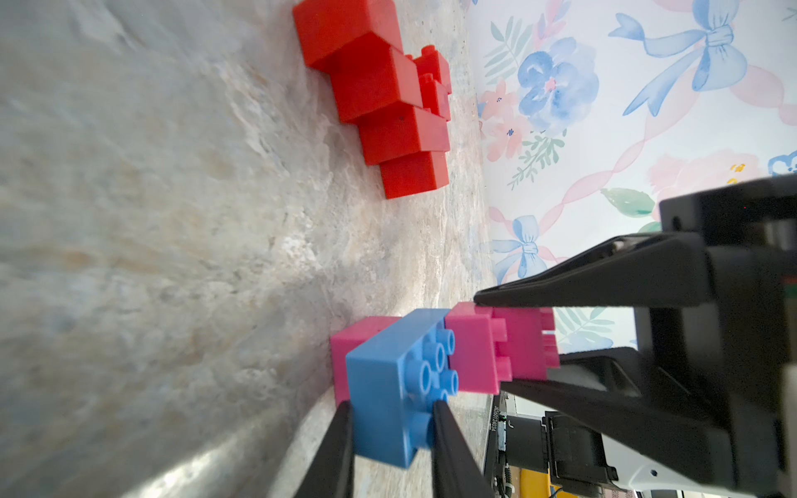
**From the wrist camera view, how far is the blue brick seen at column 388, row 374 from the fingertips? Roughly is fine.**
Around 2 cm, I'd say.

